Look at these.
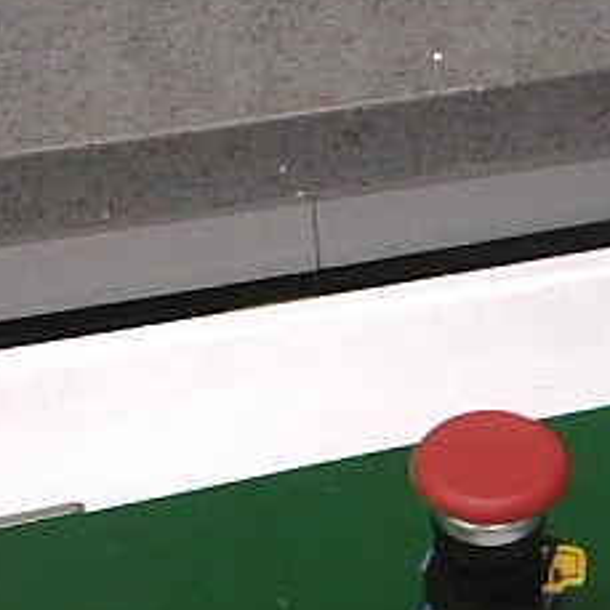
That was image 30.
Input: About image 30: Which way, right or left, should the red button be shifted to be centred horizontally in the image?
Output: left
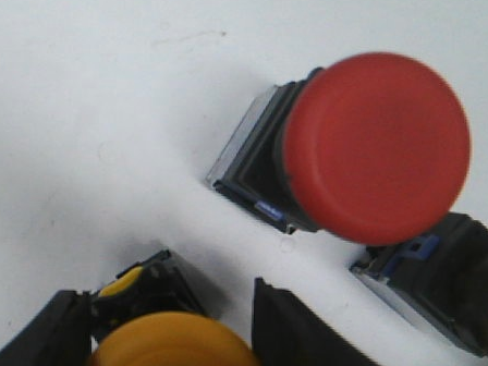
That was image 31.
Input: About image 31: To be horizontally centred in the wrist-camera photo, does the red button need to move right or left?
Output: left
